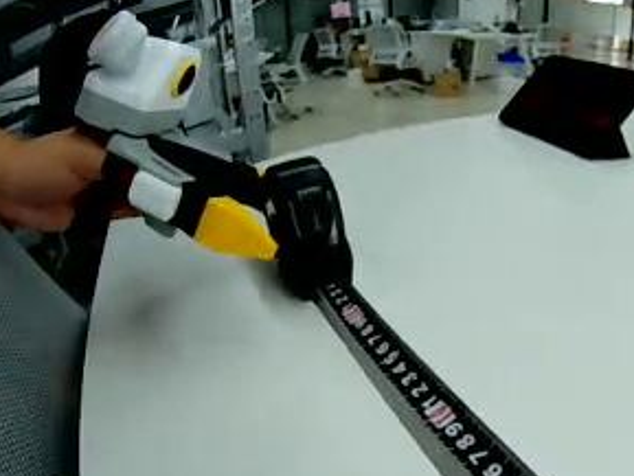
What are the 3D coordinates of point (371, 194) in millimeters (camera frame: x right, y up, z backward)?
(55, 45, -473)

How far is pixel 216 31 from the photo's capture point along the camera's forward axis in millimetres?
1426

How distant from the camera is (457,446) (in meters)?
0.182

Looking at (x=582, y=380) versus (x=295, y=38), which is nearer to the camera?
(x=582, y=380)

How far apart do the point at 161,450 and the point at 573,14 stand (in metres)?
6.364

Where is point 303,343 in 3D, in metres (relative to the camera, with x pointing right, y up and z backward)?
(-0.009, -0.065, -0.287)

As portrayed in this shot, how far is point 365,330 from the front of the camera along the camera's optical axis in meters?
0.271

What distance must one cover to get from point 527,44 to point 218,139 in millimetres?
4623

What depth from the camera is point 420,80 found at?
461.3 centimetres

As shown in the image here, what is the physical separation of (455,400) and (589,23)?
6317mm

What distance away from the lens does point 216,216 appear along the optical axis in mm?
257

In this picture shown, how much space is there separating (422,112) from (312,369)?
12.088ft

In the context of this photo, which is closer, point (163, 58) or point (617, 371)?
point (617, 371)

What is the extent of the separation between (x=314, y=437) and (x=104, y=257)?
38.1 cm

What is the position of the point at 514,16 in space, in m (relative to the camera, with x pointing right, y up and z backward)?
(2.232, 2.965, -5.131)

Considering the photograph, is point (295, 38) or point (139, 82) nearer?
point (139, 82)

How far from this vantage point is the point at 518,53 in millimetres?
4465

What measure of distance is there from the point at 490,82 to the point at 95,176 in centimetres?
467.4

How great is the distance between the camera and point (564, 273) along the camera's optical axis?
291mm

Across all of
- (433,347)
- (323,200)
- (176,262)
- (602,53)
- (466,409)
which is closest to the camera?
(466,409)

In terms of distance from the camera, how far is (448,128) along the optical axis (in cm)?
65.5

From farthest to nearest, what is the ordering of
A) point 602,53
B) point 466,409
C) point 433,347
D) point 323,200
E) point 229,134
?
point 602,53, point 229,134, point 323,200, point 433,347, point 466,409

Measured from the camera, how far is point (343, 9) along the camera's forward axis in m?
5.506
